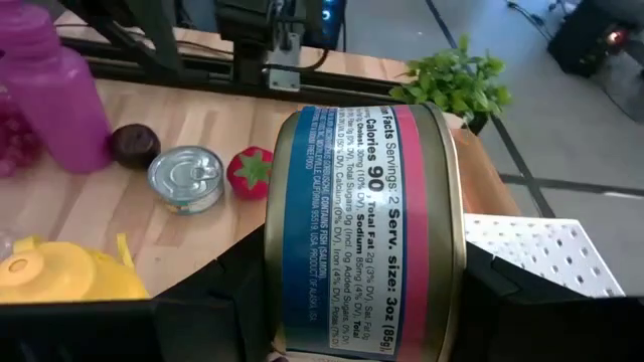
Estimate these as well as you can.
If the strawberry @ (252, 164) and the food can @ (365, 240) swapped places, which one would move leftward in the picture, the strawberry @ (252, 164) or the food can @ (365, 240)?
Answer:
the food can
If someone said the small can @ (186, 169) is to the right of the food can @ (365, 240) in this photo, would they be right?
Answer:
no
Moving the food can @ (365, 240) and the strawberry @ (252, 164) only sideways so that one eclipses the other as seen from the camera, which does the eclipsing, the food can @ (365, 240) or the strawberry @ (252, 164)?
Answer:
the food can
